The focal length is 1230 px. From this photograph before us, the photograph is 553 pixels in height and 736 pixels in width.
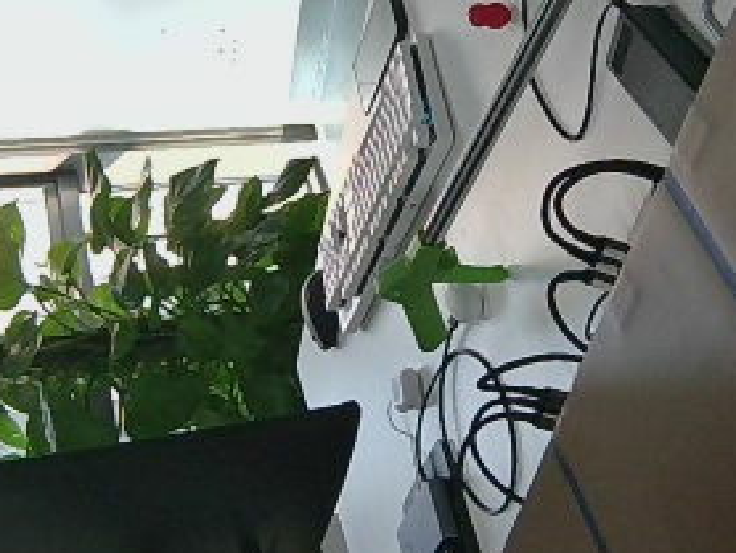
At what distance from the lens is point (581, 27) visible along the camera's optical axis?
2.925ft

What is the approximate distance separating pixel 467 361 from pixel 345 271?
311mm

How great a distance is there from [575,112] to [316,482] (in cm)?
41.7

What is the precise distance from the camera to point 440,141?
1.157m

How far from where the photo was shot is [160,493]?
41.43 inches

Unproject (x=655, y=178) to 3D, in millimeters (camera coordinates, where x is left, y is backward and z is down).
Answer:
(-174, -743, -60)

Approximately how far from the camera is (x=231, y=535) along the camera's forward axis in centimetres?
113.5

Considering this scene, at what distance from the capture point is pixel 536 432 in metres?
0.986

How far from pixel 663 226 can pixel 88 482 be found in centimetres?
54.6

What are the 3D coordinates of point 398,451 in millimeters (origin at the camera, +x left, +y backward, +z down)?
(-34, -1383, 194)

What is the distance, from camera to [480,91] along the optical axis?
1085 millimetres

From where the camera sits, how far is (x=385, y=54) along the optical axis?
130.6cm

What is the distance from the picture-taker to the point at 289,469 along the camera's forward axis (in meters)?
1.084

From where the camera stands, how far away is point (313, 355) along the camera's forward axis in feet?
5.677

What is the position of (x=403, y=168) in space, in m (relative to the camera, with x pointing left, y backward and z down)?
(-0.035, -1.206, -0.107)
